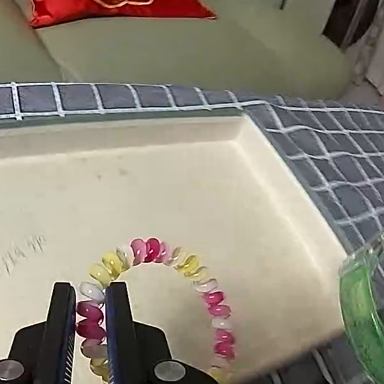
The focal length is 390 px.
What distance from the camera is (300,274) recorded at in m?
0.29

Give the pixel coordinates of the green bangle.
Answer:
(360, 331)

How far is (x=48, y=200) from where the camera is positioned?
257 mm

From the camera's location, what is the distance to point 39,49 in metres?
0.57

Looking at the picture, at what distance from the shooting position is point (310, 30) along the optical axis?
946 millimetres

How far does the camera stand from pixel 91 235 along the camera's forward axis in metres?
0.25

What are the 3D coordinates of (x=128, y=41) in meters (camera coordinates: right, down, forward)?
(-0.106, -0.274, 0.676)

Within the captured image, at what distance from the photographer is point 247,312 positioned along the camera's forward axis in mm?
248

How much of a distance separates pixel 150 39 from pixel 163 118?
1.461ft

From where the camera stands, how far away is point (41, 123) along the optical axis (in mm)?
267

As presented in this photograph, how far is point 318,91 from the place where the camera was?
0.82 metres

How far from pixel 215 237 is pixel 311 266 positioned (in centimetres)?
8.3

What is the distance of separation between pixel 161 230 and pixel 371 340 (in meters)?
0.17

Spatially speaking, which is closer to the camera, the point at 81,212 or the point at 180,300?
the point at 180,300

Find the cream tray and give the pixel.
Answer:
[61,197]

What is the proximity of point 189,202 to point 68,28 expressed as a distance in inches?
21.41

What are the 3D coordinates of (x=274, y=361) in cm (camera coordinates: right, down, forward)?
(5.7, 10.5, 23.1)

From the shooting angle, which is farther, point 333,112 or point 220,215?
point 333,112

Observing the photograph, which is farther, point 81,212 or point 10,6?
point 10,6
